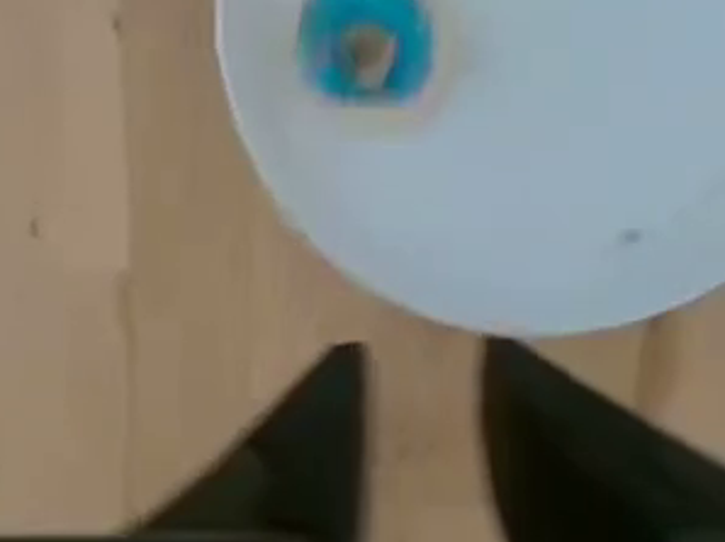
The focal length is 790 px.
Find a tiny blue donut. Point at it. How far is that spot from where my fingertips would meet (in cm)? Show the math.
Where the fingertips would meet: at (414, 359), depth ~ 11.0 cm
Tiny blue donut: at (366, 27), depth ~ 25.6 cm
Forward = object depth - fingertip depth = 25.6 - 11.0 = 14.6 cm
Right of the fingertips ~ -0.2 cm
Down from the fingertips ~ -8.2 cm
Distance = sqrt(forward**2 + right**2 + down**2) = sqrt(14.6**2 + (-0.2)**2 + (-8.2)**2) = 16.7 cm
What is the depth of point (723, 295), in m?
0.307
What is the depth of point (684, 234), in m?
0.278
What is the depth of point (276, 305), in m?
0.317
